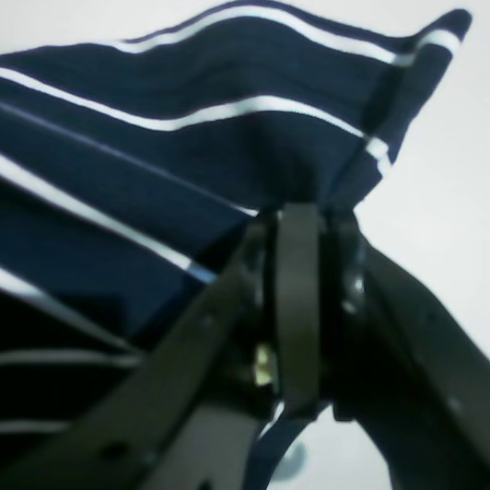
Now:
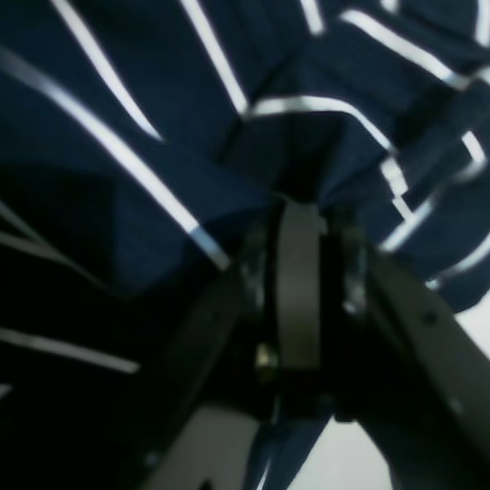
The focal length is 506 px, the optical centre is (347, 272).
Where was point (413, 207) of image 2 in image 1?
hidden
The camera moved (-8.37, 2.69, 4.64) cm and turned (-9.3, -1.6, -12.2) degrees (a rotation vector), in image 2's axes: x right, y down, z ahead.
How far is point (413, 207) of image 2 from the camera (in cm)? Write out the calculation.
Match in image 1: hidden, so can't triangulate
Depth by eye ≈ 14.8 cm
